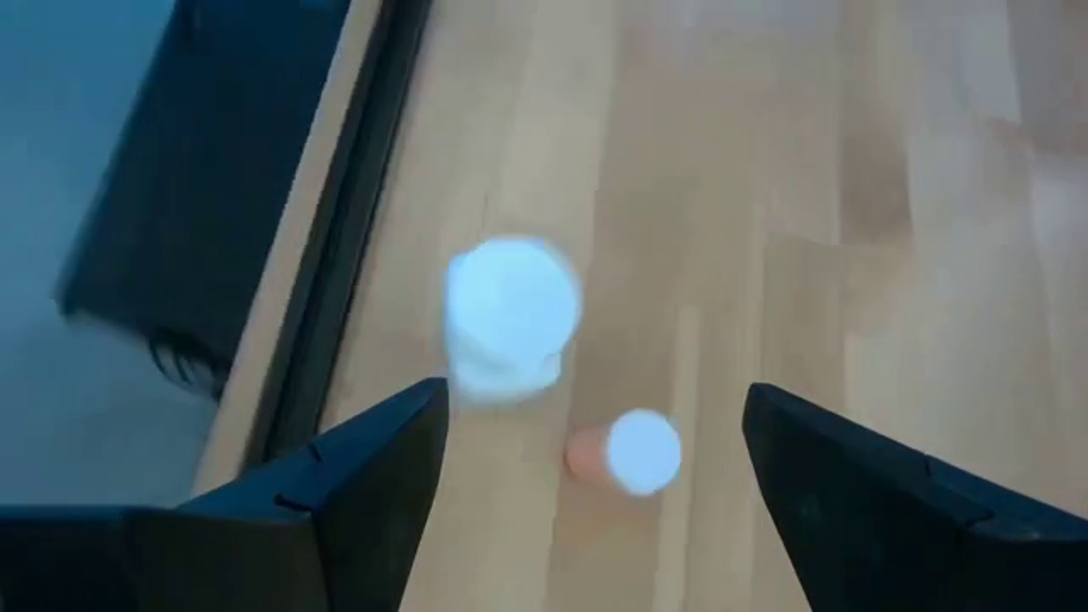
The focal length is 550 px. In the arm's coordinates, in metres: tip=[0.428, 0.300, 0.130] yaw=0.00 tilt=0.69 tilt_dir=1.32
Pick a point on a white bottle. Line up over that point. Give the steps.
White bottle: at (509, 315)
Where the gripper would land: (511, 452)
Offset right in the picture ≈ -0.013 m
Offset up in the picture ≈ 0.033 m
Picture right, in the arm's axes = (cos(yaw), sin(yaw)) = (cos(0.00), sin(0.00)) = (1.000, 0.000)
Picture up, in the arm's axes = (-sin(yaw), cos(yaw)) = (0.000, 1.000)
Move = offset right × picture right + offset up × picture up = -0.013 × (1.000, 0.000) + 0.033 × (0.000, 1.000) = (-0.013, 0.033) m
Goal = tip + move = (0.428, 0.300) + (-0.013, 0.033) = (0.415, 0.333) m
Length of the move = √((-0.013)² + 0.033²) = 0.035 m
Lined up before moving (within 0.02 m)? 0.035 ≥ 0.02, so no
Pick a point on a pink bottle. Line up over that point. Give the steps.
Pink bottle: at (621, 451)
Where the gripper would land: (511, 452)
Offset right in the picture ≈ 0.028 m
Offset up in the picture ≈ -0.003 m
Picture right, in the arm's axes = (cos(yaw), sin(yaw)) = (cos(0.00), sin(0.00)) = (1.000, 0.000)
Picture up, in the arm's axes = (-sin(yaw), cos(yaw)) = (0.000, 1.000)
Move = offset right × picture right + offset up × picture up = 0.028 × (1.000, 0.000) + (-0.003) × (0.000, 1.000) = (0.028, -0.003) m
Goal = tip + move = (0.428, 0.300) + (0.028, -0.003) = (0.456, 0.297) m
Length of the move = √(0.028² + (-0.003)²) = 0.028 m
Lined up before moving (within 0.02 m)? 0.028 ≥ 0.02, so no
